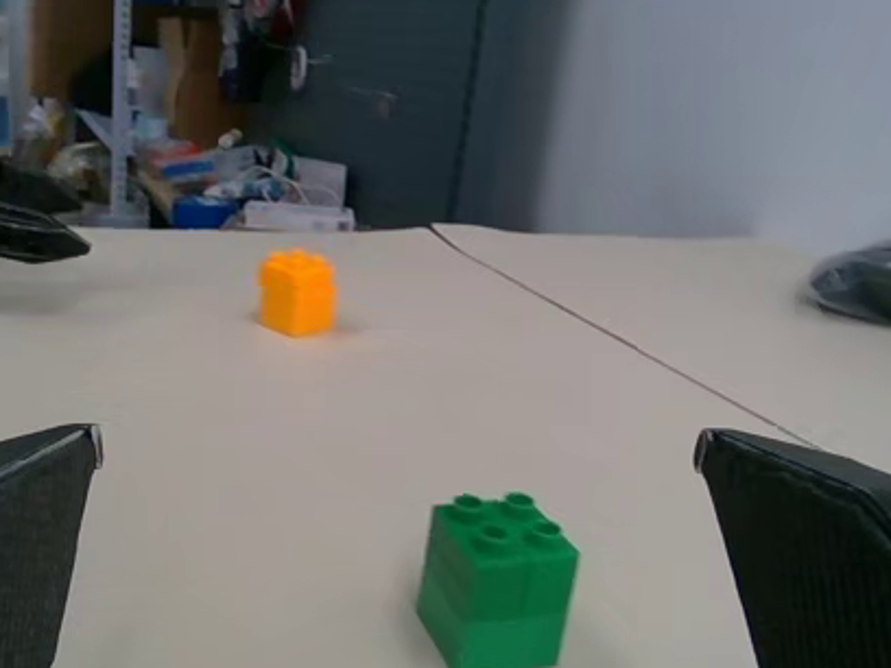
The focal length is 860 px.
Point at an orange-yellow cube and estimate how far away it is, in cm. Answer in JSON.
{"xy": [298, 280], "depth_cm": 47.4}
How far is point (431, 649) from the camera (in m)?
0.244
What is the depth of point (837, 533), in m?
0.074
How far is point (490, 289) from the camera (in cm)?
63.0
